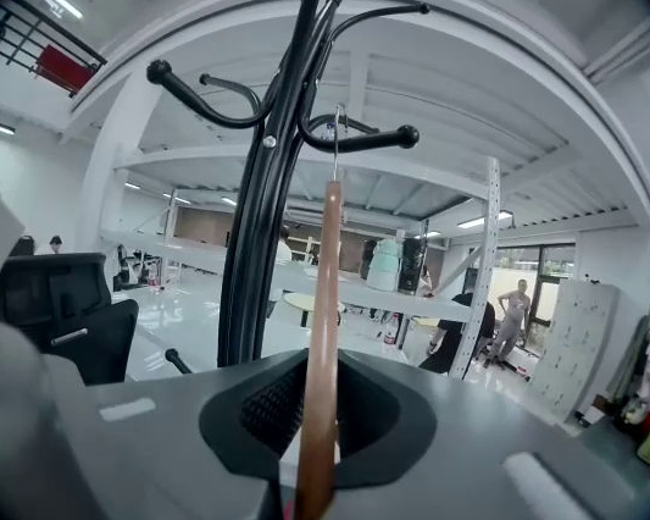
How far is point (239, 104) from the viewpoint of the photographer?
55.62 inches

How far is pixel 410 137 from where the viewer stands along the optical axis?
13.7cm

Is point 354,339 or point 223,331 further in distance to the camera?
point 354,339

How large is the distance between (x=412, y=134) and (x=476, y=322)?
626mm

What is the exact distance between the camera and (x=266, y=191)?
16.0cm

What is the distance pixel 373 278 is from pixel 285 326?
0.75 m

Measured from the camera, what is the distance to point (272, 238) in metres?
0.17

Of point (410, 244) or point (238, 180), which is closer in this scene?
point (410, 244)

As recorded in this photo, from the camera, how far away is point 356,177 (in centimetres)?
68.3

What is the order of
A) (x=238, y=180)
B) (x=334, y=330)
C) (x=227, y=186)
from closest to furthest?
1. (x=334, y=330)
2. (x=238, y=180)
3. (x=227, y=186)

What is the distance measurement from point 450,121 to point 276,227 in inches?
72.55

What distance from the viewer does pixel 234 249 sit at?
16.5 centimetres

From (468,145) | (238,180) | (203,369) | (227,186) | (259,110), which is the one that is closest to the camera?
(259,110)

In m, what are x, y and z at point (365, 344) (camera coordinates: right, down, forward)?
(0.240, 0.509, 1.034)

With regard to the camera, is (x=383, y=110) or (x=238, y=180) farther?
(x=383, y=110)

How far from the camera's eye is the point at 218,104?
1.41 metres

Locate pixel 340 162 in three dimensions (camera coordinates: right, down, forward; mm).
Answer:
(48, -300, 530)

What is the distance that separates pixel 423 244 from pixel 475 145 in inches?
65.80

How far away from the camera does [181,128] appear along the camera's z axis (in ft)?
5.69

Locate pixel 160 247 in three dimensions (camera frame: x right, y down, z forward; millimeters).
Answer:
(-626, -48, 568)

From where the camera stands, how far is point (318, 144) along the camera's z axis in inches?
6.27

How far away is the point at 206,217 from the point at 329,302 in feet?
19.16

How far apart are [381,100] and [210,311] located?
1.98m
